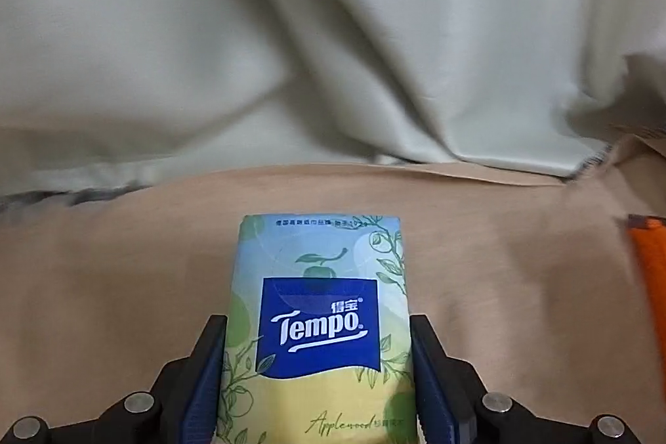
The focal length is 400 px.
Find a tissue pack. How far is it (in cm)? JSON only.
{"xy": [315, 379], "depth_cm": 9.4}
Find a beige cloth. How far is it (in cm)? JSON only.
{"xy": [56, 314], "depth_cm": 15.8}
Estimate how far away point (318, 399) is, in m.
0.092
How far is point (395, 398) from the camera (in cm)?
9.2
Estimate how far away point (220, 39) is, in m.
0.196
